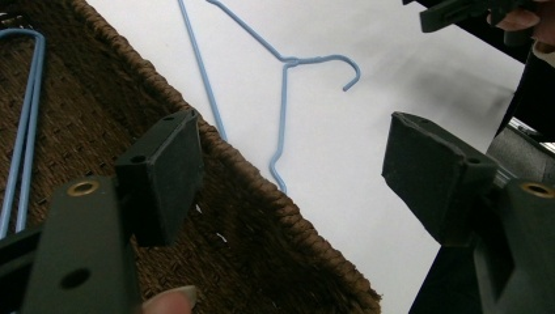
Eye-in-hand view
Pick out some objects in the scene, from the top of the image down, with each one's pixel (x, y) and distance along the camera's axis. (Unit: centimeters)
- blue clothes hanger: [25, 138]; 22.2 cm
- brown wicker basket: [246, 246]; 16.9 cm

